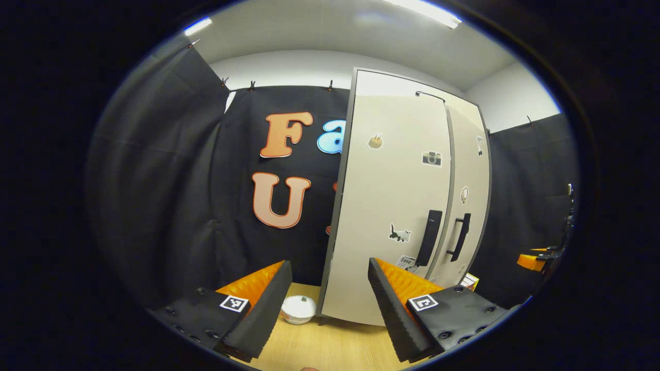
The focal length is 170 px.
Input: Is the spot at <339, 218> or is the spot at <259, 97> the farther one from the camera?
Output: spot at <259, 97>
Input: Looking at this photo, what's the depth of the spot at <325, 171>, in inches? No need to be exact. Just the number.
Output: 33
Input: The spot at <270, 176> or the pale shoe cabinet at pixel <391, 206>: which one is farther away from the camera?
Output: spot at <270, 176>
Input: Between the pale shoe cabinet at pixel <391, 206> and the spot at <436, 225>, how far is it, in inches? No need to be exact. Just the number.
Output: 6
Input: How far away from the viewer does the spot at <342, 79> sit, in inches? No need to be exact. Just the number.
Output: 39
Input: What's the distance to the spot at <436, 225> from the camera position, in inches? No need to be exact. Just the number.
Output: 14
